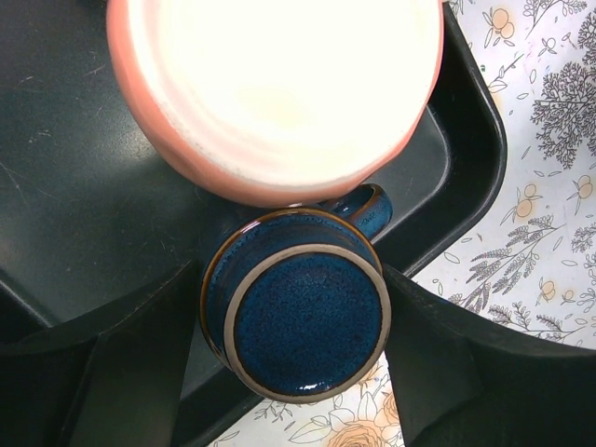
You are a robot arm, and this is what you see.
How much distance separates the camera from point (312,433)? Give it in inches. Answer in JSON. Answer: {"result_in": 8.3}
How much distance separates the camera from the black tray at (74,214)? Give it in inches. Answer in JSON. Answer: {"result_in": 6.2}
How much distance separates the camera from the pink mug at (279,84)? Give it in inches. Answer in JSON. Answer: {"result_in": 3.2}
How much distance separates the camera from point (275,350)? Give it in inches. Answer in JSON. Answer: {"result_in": 4.1}
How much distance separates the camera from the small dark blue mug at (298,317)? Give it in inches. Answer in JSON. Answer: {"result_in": 4.1}
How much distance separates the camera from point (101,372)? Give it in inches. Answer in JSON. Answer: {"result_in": 2.8}
